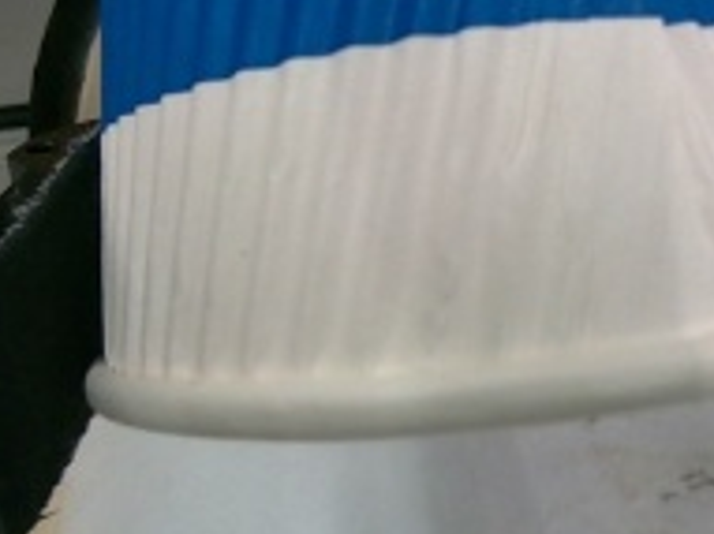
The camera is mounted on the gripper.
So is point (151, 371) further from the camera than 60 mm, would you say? Yep
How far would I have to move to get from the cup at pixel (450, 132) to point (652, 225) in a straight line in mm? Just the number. 18
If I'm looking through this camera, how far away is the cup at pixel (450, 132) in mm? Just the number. 63
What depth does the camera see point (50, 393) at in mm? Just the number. 82
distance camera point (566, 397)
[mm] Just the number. 62
